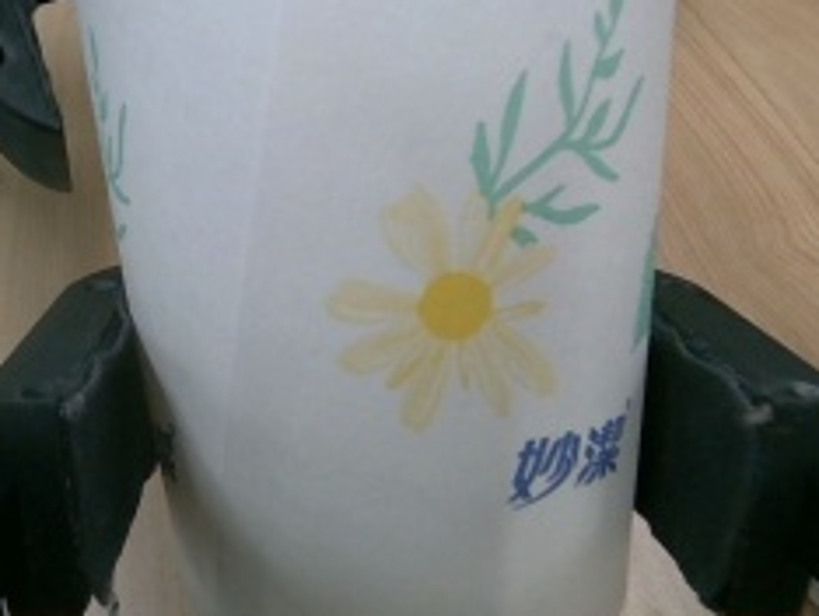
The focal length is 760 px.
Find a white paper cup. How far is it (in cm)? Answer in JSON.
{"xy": [379, 22], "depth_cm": 5.9}
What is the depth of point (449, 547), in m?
0.074
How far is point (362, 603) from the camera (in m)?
0.076
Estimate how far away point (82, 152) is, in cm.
35.8
